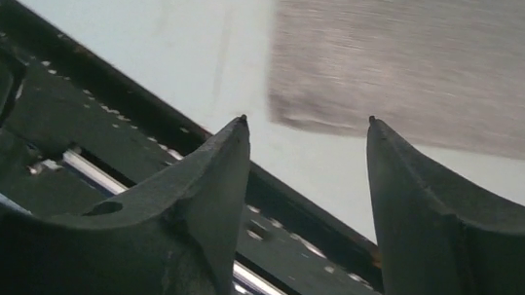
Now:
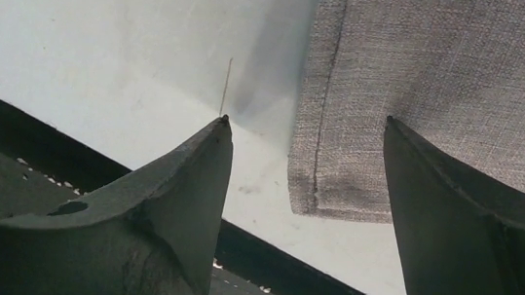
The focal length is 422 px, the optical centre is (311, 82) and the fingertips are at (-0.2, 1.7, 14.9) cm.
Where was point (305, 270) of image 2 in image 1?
[284, 189]
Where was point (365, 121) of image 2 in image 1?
[318, 51]
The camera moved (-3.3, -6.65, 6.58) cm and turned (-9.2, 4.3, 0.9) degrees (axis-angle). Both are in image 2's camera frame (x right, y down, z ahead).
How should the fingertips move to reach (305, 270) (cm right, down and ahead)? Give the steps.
Match in image 1: (284, 189)
Lens distortion: small
Without the rotation = (284, 189) rotated by (9.2, -4.3, -0.9) degrees = (254, 120)
Disparity in y = 120 - 270 = -150 px
Pixels from centre = 120 - 82 = 38 px
Depth = (focal length * move down - pixels from centre * move ahead) / disparity = (422 * (-6.65) - 38 * 6.58) / (-150) = (-2806.3 - 250.04) / (-150) = -3056.34 / (-150) = 20.4 cm
Right of the camera = (x - centre x) * depth / focal length = (305 - 311) * 20.4 / 422 = -0.3 cm
Down from the camera = (y - centre y) * depth / focal length = (270 - 82) * 20.4 / 422 = 9.1 cm
From the fingertips = (right, down, depth) - fingertips = (-0.3, 9.1, 20.4) - (-0.2, 1.7, 14.9) = (-0.1, 7.4, 5.5) cm
Would closing now pinch that exact spot? no
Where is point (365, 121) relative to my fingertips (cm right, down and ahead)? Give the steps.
Match in image 1: (318, 51)
Lens distortion: small
Without the rotation = (318, 51) rotated by (9.2, -4.3, -0.9) degrees = (285, -19)
Disparity in y = -19 - 121 = -140 px
Pixels from centre = -19 - 82 = -101 px
Depth = (focal length * move down - pixels from centre * move ahead) / disparity = (422 * (-6.65) - (-101) * 6.58) / (-140) = (-2806.3 - (-664.58)) / (-140) = -2141.72 / (-140) = 15.3 cm
Right of the camera = (x - centre x) * depth / focal length = (365 - 311) * 15.3 / 422 = 2.0 cm
Down from the camera = (y - centre y) * depth / focal length = (121 - 82) * 15.3 / 422 = 1.4 cm
From the fingertips = (right, down, depth) - fingertips = (2.0, 1.4, 15.3) - (-0.2, 1.7, 14.9) = (2.2, -0.3, 0.4) cm
Would closing now pinch that exact spot? maybe
